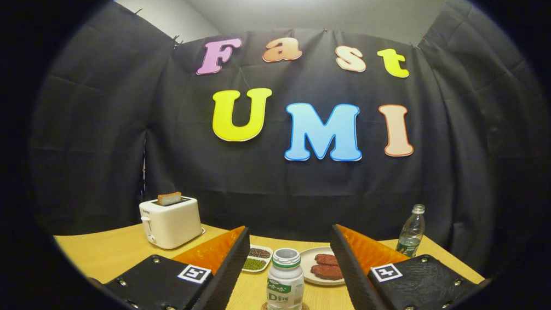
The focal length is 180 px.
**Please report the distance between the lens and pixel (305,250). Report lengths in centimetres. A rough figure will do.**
45cm

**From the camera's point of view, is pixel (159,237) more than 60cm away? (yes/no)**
no

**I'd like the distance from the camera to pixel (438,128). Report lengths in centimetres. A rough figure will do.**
59cm

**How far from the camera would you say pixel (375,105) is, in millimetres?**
700mm

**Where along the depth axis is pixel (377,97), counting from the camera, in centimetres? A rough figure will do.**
70cm

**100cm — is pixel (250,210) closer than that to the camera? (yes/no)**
yes

